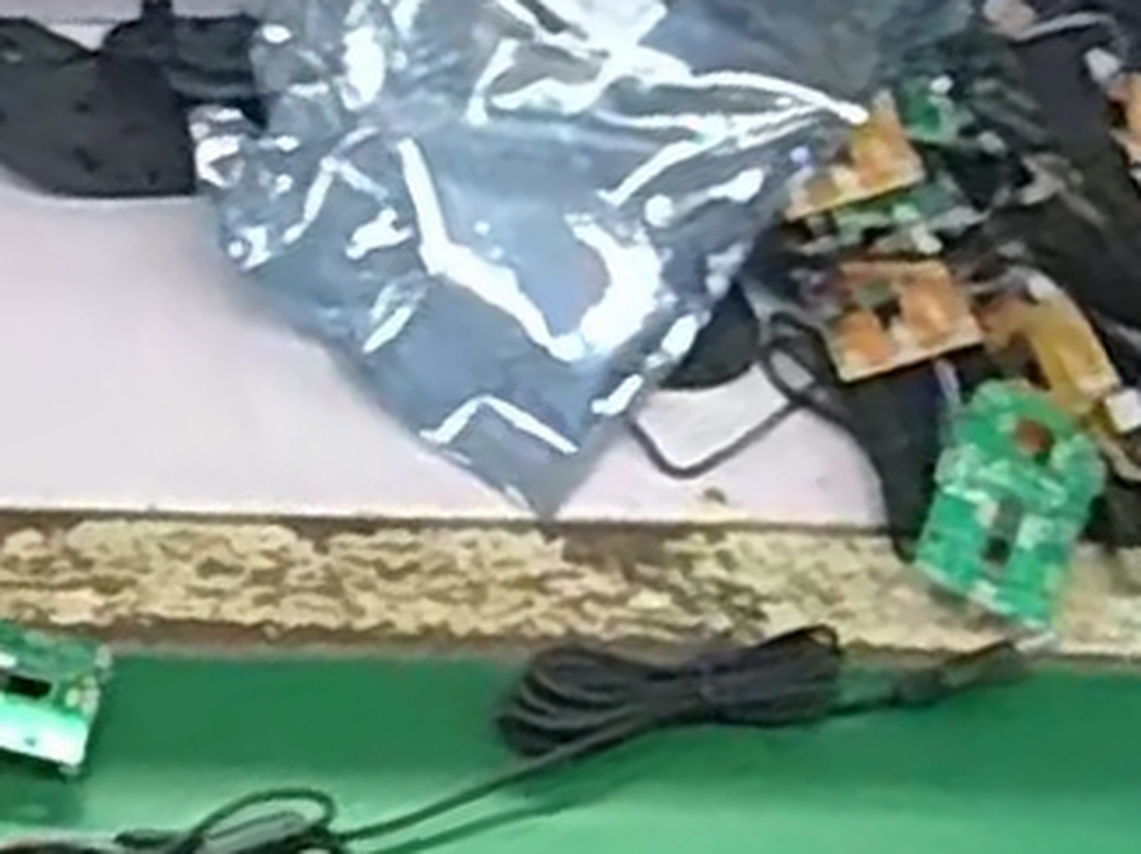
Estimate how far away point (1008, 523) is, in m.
0.64
